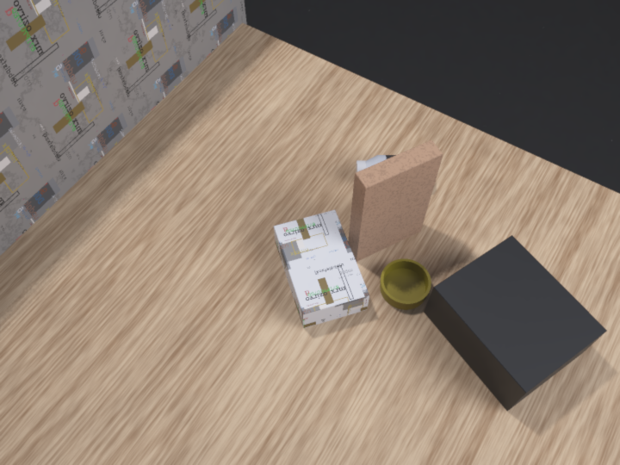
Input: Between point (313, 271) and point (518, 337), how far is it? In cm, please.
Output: About 26.9 cm.
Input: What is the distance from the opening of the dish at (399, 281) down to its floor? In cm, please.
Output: About 2.0 cm.
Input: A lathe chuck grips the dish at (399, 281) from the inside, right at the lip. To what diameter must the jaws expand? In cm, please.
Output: About 6.1 cm.
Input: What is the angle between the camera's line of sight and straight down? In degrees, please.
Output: About 31 degrees.
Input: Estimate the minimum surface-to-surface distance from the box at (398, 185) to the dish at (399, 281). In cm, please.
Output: About 3.2 cm.
